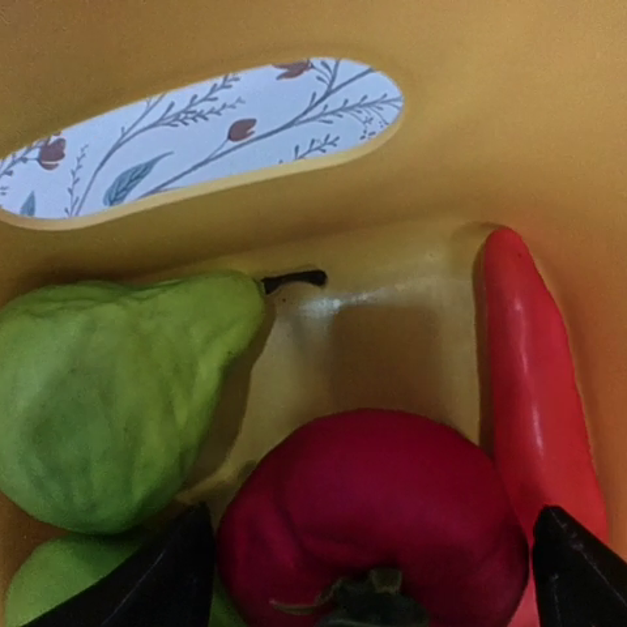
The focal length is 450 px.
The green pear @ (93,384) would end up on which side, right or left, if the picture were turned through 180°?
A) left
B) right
B) right
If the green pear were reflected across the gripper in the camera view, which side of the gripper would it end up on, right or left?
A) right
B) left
A) right
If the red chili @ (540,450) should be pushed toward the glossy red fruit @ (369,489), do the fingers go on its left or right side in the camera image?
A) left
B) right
B) right
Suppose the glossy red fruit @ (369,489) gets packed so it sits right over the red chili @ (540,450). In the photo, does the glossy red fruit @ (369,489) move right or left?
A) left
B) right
B) right
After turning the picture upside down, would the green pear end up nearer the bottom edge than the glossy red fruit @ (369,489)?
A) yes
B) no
A) yes
